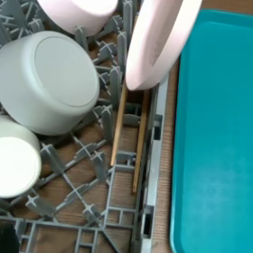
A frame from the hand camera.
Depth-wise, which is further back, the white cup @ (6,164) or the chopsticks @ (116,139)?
the chopsticks
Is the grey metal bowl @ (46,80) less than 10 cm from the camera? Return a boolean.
false
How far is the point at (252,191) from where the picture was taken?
approx. 37.2 cm
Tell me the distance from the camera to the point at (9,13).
approx. 46.2 cm
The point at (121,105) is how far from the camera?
approx. 39.3 cm
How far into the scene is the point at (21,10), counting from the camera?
approx. 43.0 cm
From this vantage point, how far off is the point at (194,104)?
approx. 42.3 cm
